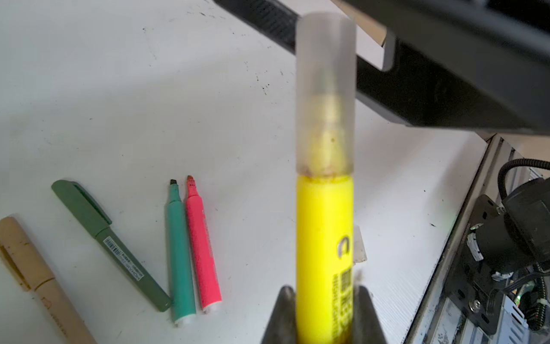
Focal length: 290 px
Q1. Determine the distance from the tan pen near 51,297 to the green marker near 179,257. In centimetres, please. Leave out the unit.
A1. 8.1

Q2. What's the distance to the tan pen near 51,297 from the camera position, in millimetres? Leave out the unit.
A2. 240

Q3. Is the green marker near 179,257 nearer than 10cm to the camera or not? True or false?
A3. false

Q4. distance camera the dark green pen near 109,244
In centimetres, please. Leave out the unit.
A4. 26.3

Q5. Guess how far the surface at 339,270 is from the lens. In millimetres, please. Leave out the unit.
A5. 67

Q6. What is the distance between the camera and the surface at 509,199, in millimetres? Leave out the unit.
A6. 312

